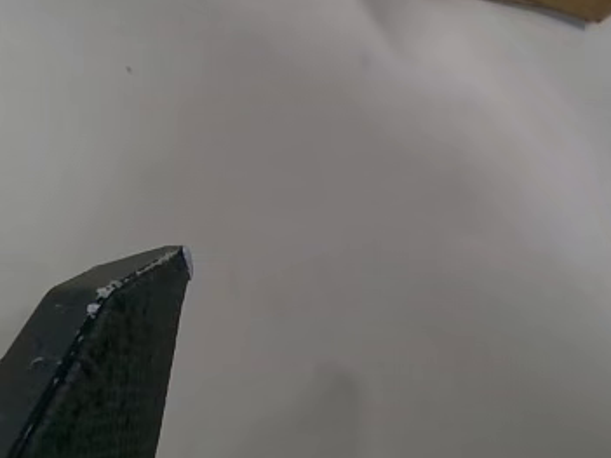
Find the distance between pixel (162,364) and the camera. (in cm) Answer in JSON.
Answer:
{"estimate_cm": 9}
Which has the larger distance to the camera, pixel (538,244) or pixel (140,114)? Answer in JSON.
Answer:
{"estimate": "pixel (538,244)"}
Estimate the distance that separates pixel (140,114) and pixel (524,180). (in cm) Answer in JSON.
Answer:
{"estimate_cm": 9}
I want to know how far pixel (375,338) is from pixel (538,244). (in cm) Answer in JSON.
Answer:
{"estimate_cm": 5}
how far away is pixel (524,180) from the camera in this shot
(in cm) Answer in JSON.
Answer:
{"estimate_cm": 16}
